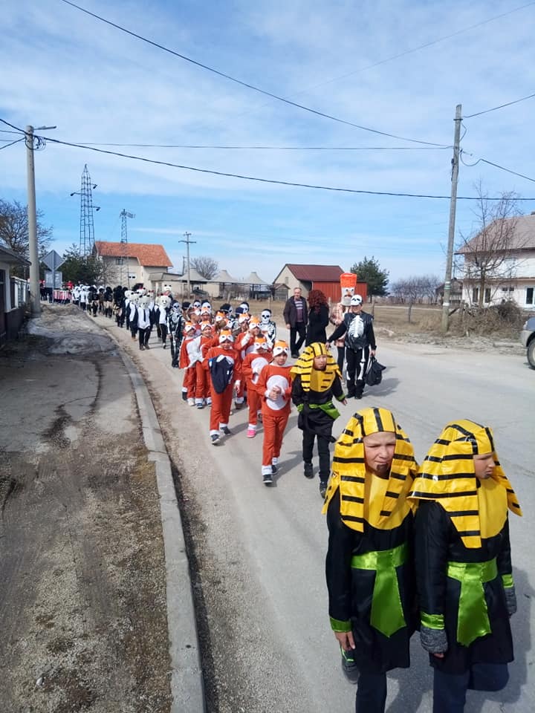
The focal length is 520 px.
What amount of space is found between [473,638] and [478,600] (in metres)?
0.17

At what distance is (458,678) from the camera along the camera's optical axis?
2301 millimetres

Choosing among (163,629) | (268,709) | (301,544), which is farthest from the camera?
(301,544)

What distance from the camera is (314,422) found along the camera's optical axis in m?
5.41

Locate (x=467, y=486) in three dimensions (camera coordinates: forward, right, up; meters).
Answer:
(2.22, 0.86, -0.56)

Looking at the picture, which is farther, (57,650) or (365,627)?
(57,650)

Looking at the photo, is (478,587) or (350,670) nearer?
(478,587)

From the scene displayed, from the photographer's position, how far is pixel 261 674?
115 inches

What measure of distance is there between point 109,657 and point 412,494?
2004mm

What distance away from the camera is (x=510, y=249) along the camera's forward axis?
25219 mm

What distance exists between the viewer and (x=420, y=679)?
2.87 meters

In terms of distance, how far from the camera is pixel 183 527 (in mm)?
4578

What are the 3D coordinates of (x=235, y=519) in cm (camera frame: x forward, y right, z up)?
(480, -29, -151)

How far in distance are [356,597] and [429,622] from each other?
319 millimetres

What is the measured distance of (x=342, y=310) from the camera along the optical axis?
37.9 feet

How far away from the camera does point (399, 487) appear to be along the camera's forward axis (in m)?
2.37

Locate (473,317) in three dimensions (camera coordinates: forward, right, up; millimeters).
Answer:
(21547, 8554, 1618)

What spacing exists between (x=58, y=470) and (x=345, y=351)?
5.41m

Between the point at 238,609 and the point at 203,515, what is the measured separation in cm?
146

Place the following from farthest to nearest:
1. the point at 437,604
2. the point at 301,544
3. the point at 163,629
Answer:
the point at 301,544
the point at 163,629
the point at 437,604

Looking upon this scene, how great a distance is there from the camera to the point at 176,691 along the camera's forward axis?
268 cm

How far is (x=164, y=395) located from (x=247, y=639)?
7203 mm

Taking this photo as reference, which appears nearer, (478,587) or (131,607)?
(478,587)
